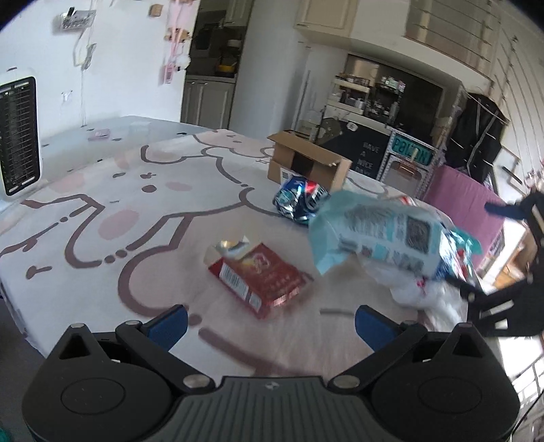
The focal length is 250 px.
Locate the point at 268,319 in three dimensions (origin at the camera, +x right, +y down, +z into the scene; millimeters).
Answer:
(-3, 62, 217)

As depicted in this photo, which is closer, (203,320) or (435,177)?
(203,320)

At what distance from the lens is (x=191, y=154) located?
508 millimetres

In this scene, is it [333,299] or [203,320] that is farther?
[333,299]

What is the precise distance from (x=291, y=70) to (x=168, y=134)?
1.840m

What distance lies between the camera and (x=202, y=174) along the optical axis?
0.440 meters

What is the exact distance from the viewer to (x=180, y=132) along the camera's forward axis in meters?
0.665

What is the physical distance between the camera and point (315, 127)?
6.896 feet

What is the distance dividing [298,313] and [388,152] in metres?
1.963

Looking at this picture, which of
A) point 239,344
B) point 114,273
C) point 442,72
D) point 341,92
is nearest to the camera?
point 239,344

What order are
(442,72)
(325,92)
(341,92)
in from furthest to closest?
(325,92), (341,92), (442,72)

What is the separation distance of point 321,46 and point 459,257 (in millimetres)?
2566

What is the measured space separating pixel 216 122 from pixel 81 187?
2280 mm

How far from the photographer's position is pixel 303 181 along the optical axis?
353mm

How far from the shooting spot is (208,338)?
0.190m

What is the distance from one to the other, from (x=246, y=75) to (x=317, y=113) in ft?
2.601

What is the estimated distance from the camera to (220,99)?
212.5cm

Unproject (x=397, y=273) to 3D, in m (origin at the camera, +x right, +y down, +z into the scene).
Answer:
(0.128, 0.026, 0.238)

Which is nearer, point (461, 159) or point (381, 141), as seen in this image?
point (461, 159)

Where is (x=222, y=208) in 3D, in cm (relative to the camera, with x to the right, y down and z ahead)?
(-7.0, -5.6, 35.4)

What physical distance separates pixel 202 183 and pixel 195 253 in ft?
0.617

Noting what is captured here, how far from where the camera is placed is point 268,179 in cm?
47.2

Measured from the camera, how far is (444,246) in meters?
0.226
